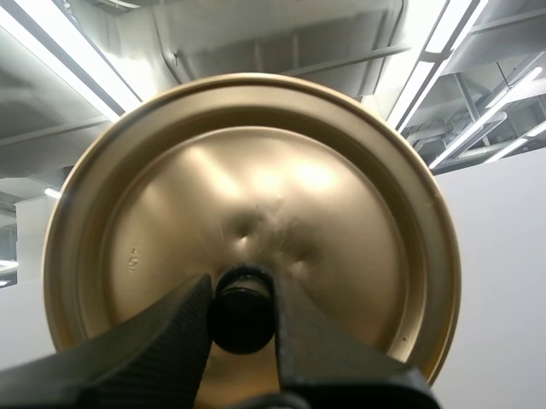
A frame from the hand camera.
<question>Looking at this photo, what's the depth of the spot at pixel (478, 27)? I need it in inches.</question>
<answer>That's 85.3 in.</answer>
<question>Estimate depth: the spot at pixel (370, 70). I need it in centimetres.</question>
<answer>237.0 cm.</answer>
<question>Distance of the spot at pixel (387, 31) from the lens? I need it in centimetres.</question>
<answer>About 204.8 cm.</answer>
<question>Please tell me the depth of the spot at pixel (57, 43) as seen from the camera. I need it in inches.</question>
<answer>Close to 56.5 in.</answer>
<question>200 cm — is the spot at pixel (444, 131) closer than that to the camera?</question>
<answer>No.</answer>
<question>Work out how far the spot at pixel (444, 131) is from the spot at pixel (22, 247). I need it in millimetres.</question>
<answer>It comes to 5139 mm.</answer>
